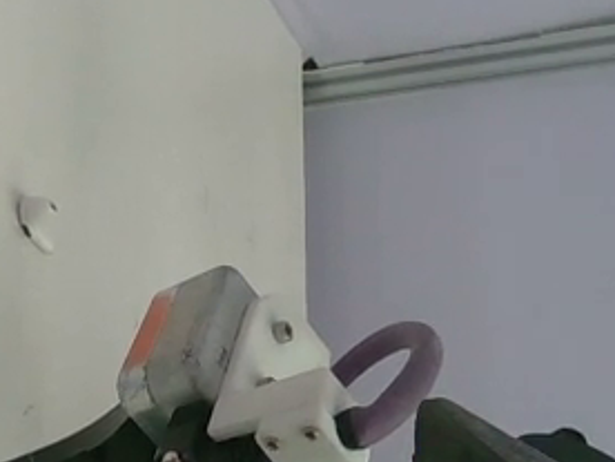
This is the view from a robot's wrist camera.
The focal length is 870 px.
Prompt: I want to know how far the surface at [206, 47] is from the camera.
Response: 65.3 cm

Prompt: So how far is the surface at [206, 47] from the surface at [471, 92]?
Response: 38.5 cm

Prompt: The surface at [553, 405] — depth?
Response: 86.3 cm

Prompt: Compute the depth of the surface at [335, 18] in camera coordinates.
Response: 89.0 cm

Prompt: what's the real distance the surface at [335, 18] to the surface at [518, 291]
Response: 32.4 cm

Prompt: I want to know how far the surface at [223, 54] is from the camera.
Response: 69.3 cm

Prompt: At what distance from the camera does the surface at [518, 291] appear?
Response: 89.5 cm

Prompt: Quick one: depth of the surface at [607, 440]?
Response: 84.3 cm

